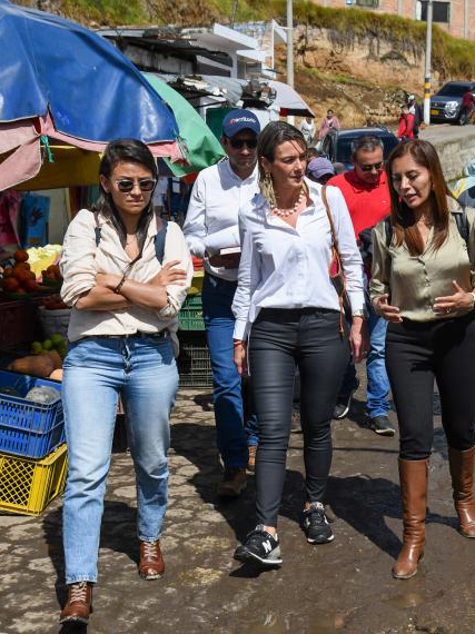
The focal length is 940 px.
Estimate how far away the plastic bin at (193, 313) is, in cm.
816.4
